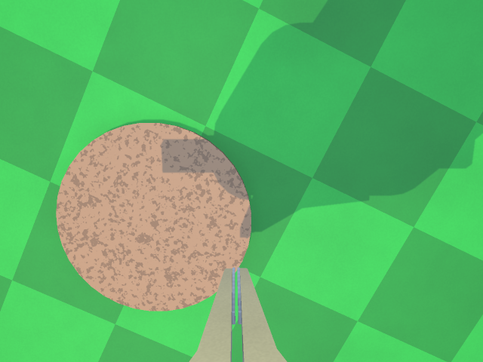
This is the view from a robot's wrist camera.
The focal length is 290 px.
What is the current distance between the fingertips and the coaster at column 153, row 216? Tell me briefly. 0.047 meters in a straight line.
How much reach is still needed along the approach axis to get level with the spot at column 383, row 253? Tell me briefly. Roughly 0.025 meters ahead of the tips.
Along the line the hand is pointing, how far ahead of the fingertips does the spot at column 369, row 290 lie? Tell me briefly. The spot at column 369, row 290: 0.025 meters.
